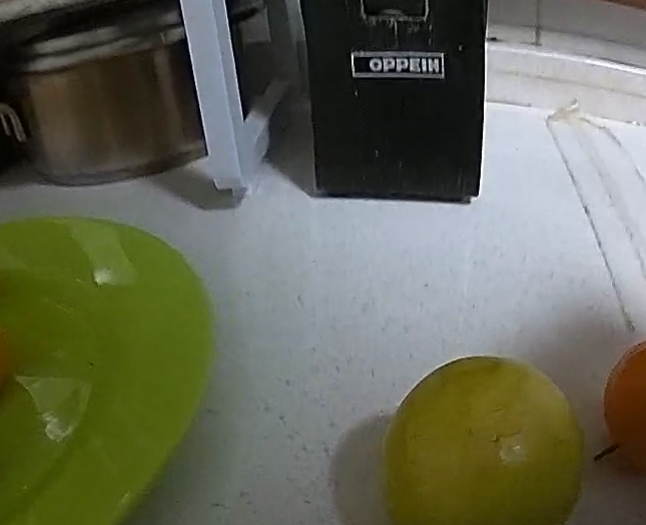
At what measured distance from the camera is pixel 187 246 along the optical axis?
0.914 ft

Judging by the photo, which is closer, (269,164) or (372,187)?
(372,187)

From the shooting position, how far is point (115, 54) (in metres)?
0.299

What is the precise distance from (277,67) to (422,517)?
0.341 metres

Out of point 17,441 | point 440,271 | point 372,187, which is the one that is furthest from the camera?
point 372,187

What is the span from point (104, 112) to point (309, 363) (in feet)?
0.665

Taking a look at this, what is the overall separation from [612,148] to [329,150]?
20.7cm

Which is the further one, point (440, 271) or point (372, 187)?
point (372, 187)

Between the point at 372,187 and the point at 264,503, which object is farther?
the point at 372,187

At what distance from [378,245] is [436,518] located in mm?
160

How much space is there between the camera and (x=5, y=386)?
0.197 metres

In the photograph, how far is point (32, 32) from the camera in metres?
0.314

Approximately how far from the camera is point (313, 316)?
0.229 m

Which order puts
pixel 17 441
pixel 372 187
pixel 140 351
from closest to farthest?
pixel 17 441 < pixel 140 351 < pixel 372 187

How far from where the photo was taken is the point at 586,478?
16.2 cm

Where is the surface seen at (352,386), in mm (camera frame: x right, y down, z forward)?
(10, 40, 197)

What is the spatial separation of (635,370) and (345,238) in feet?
0.488

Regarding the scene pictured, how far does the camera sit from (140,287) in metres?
0.224

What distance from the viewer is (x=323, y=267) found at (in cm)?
25.7

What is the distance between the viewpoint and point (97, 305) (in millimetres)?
226

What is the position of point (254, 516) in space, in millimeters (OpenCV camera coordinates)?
(-18, 68, 155)

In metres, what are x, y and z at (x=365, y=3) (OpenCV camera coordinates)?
(0.021, -0.119, 0.263)

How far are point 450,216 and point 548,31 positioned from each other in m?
0.233
